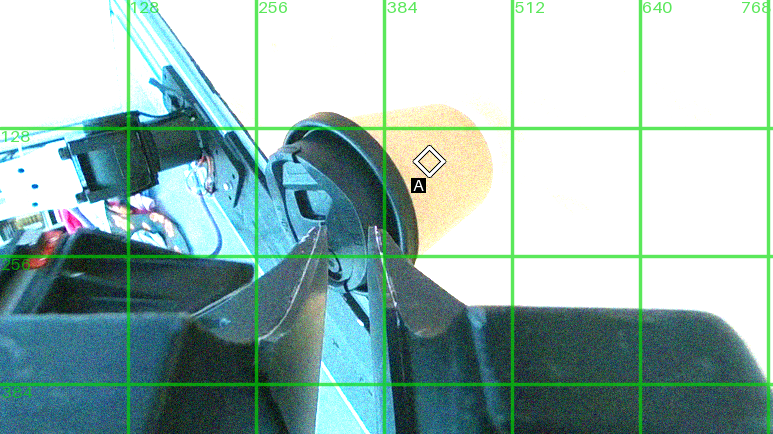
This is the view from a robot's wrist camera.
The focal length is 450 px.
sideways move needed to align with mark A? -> Right 37mm.
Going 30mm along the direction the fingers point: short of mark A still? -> Yes.
